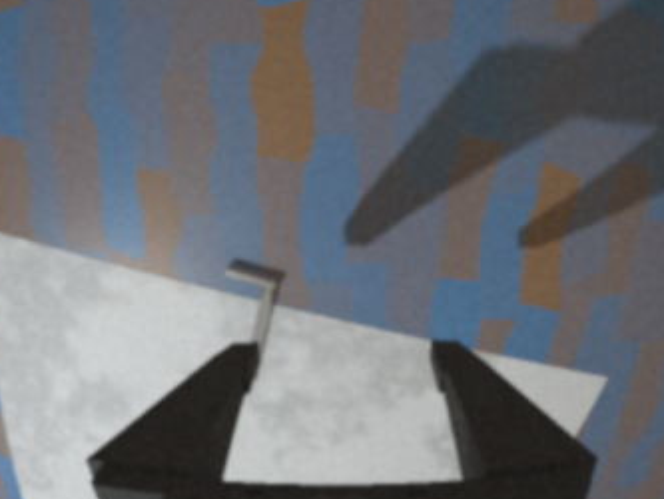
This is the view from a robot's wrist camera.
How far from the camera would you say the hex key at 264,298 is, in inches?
8.4 in.

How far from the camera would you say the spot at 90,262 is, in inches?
8.6 in.

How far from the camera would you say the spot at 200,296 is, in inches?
8.6 in.

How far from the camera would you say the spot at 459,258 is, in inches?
8.1 in.

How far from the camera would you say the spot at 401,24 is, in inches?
6.9 in.

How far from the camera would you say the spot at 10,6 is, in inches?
7.0 in.

